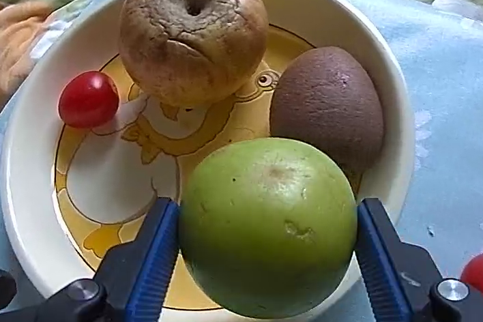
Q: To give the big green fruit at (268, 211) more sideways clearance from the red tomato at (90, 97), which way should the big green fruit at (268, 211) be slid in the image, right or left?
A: right
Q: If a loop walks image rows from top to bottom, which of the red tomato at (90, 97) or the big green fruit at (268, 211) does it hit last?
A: the big green fruit
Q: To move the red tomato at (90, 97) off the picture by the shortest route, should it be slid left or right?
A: left
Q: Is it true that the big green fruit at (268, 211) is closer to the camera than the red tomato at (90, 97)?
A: yes
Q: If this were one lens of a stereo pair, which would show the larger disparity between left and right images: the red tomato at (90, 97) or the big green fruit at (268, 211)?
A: the big green fruit
